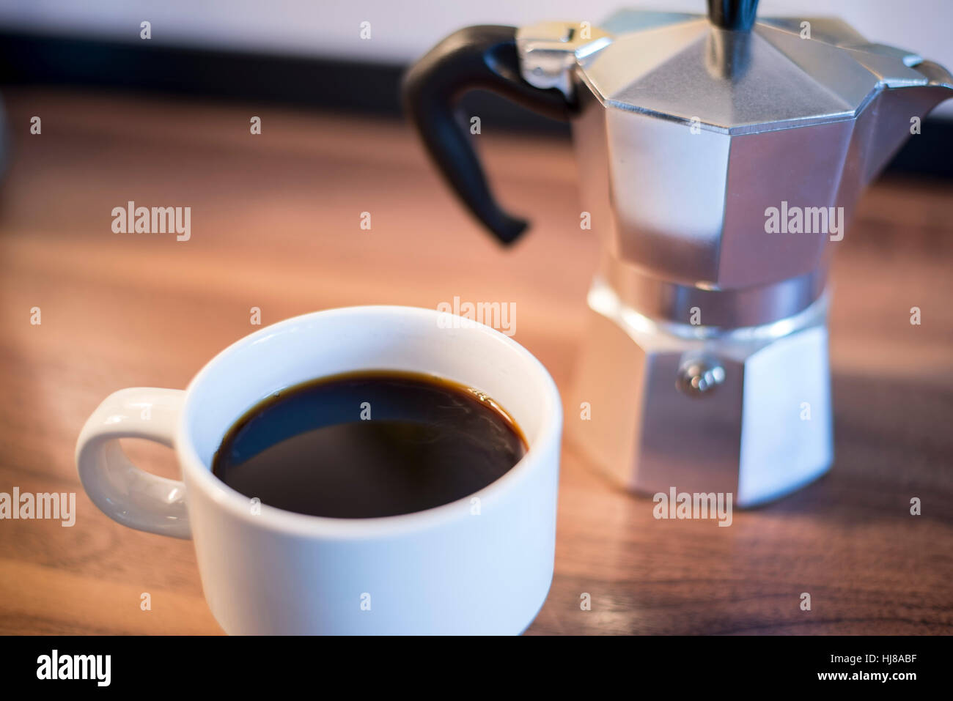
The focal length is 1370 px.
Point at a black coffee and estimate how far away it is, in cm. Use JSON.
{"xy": [370, 444], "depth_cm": 34.5}
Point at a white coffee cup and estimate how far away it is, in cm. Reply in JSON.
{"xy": [343, 554], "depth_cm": 27.8}
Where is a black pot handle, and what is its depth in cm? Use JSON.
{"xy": [443, 95], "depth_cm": 39.7}
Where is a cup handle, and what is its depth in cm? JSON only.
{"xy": [120, 472], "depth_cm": 32.8}
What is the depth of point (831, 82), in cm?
34.9
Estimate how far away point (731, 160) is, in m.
0.343
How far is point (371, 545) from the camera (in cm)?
27.7
